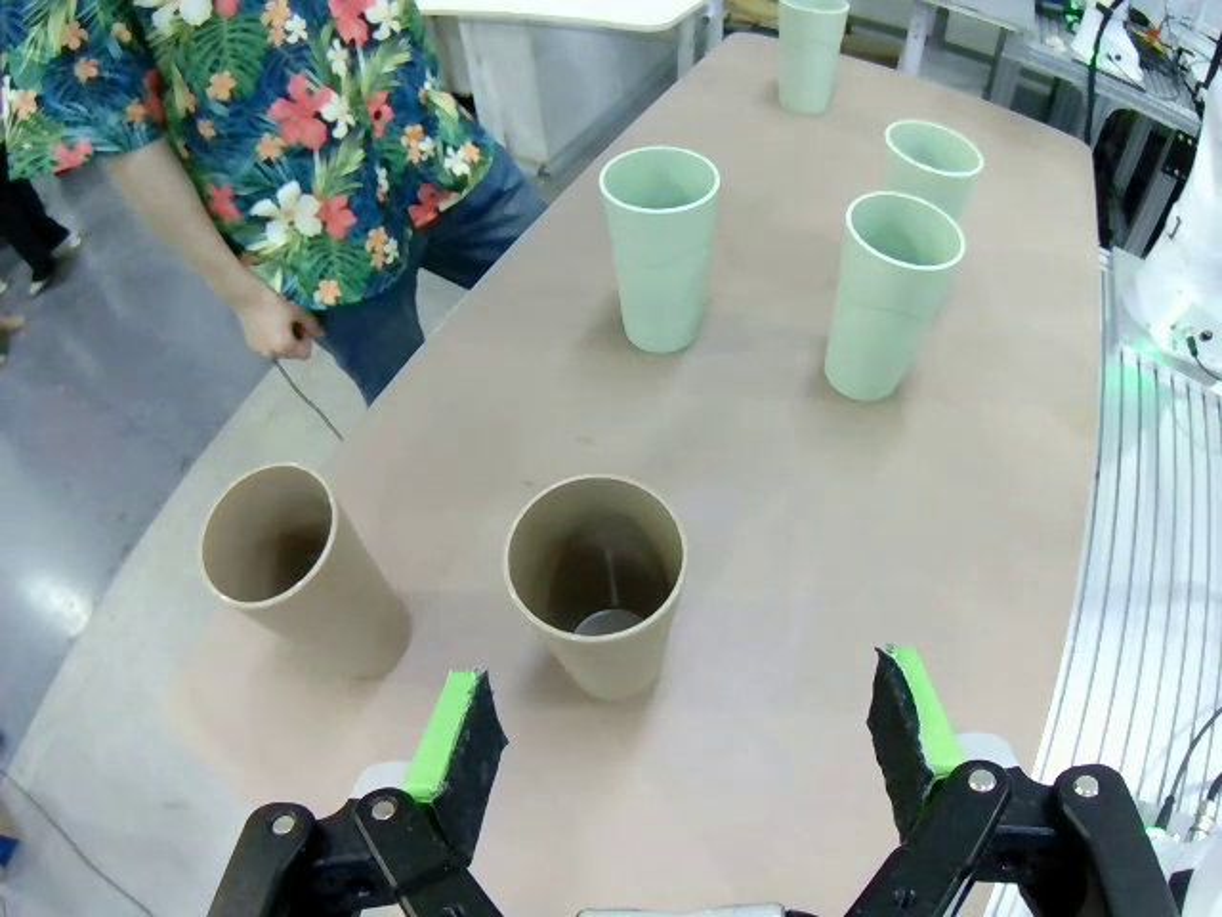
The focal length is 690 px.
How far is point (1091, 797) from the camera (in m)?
0.075
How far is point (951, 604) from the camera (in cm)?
45.6
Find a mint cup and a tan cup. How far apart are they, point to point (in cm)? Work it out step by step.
Mint cup: pixel (659, 190), depth ≈ 51.7 cm
Tan cup: pixel (287, 558), depth ≈ 39.5 cm
Gap in the image plane ≈ 36.5 cm
Depth gap = 51.7 − 39.5 = 12.2 cm
Total distance = √(gap in the image plane² + depth gap²) = √(36.5² + 12.2²) = 38.5 cm
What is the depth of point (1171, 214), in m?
0.689
